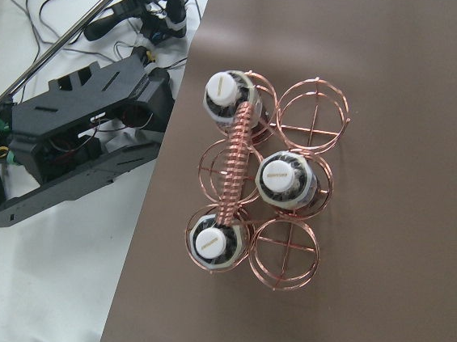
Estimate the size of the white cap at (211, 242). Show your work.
True size ≈ 3.6 cm
Edge pixels: (211, 228), (211, 258)
Apparent size = 258 - 228 = 30 px
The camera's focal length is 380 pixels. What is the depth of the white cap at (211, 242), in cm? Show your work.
Distance from the camera = focal length × true size / apparent size = 380 × 3.6 / 30 = 45.6 cm
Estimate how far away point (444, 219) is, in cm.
51.8
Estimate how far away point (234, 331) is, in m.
0.60
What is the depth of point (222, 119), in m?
0.48
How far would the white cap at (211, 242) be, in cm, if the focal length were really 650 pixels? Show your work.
Distance from the camera = focal length × true size / apparent size = 650 × 3.6 / 30 = 78.0 cm
